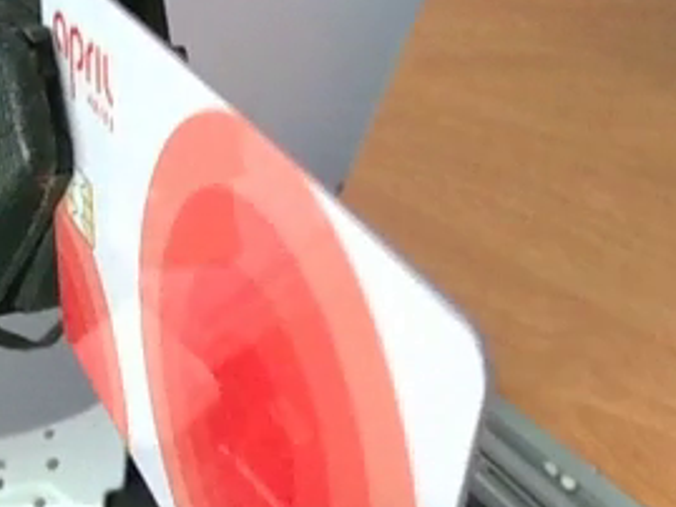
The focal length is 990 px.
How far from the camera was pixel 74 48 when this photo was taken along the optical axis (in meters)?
0.107

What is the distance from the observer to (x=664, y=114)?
43.8 cm

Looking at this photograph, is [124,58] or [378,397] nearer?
[378,397]

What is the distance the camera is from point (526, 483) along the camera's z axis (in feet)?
1.437

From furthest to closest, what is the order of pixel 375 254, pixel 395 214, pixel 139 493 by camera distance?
pixel 395 214 → pixel 139 493 → pixel 375 254

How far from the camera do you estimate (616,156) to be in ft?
1.493

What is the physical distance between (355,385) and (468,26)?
564 millimetres

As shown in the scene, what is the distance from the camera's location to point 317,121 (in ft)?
2.418

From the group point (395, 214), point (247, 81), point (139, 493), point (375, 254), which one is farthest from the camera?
point (247, 81)

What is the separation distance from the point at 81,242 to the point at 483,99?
1.516 feet

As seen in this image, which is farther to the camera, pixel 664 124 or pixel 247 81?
pixel 247 81

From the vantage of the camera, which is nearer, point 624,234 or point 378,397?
point 378,397

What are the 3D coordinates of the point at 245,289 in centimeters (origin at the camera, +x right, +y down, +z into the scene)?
(-0.7, 0.3, 7.4)

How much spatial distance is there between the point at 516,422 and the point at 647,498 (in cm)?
8.6

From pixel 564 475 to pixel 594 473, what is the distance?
1.8 centimetres

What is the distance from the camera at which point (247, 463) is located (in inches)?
3.21

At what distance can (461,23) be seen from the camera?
612 millimetres

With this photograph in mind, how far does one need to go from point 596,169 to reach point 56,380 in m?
0.441

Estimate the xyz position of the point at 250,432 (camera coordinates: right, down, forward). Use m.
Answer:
(-0.007, 0.015, 0.079)

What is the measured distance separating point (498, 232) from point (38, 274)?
37.2 cm

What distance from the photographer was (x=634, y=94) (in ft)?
1.502

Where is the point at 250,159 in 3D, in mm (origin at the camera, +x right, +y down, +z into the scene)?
(-6, -7, 70)

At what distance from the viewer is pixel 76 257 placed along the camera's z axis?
126 mm
